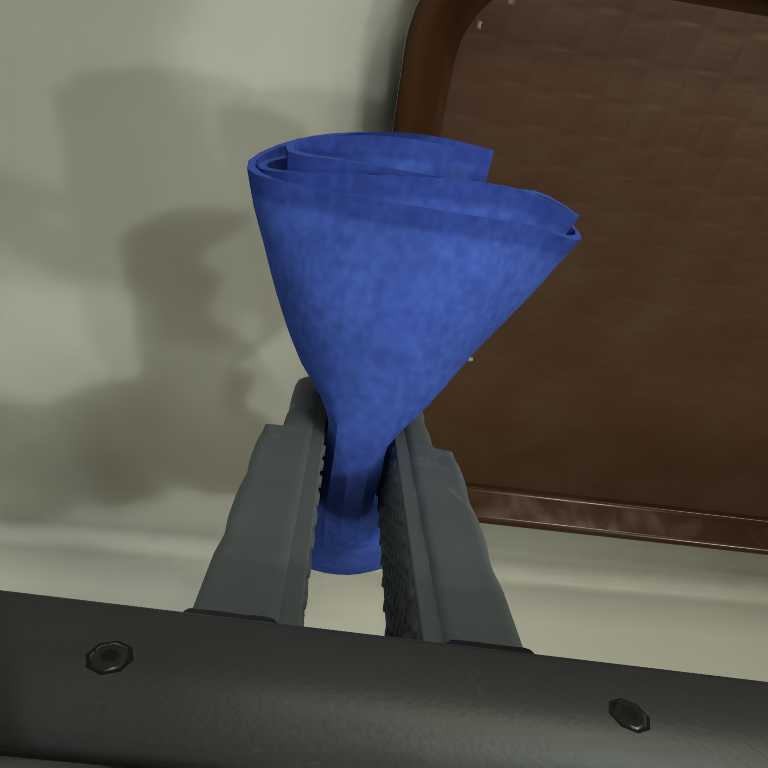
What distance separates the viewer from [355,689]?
6.8cm

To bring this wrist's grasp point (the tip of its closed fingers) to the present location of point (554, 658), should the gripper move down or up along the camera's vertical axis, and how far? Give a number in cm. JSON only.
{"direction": "down", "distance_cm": 2.4}

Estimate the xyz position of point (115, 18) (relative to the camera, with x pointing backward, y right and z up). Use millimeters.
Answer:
(-225, -98, 133)

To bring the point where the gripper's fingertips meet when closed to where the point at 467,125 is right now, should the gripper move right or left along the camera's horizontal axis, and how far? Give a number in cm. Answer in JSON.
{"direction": "right", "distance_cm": 4.3}

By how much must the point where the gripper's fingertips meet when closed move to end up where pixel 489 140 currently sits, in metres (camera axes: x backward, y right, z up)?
(-0.039, 0.052, 0.108)

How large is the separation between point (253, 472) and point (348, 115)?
16.9 centimetres

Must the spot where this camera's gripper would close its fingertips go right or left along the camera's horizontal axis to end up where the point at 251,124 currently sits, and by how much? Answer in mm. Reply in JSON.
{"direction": "left", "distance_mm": 43}

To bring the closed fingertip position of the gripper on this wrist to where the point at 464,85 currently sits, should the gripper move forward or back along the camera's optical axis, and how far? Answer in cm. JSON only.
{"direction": "forward", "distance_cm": 2.5}

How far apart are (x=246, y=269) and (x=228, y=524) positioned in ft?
0.66

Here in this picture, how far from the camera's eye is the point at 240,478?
0.40 metres

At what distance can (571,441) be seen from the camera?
36.2 centimetres

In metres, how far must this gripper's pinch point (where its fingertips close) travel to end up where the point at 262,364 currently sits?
0.14

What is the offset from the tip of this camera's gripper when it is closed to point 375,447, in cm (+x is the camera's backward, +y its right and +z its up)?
(5.4, 0.8, -0.5)

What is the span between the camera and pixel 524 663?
0.250 ft

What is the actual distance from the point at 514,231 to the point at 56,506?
0.40 metres

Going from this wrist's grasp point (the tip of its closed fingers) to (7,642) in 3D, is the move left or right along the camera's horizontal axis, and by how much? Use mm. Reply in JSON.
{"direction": "left", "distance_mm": 30}

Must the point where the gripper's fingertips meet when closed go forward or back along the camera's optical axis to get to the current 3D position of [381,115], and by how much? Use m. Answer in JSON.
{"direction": "forward", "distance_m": 0.037}

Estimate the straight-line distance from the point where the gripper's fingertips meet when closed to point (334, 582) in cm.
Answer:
27.1

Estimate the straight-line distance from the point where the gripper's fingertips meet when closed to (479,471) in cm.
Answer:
19.3

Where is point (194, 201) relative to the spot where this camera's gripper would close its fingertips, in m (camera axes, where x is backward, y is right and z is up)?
(-0.064, -0.073, 0.092)
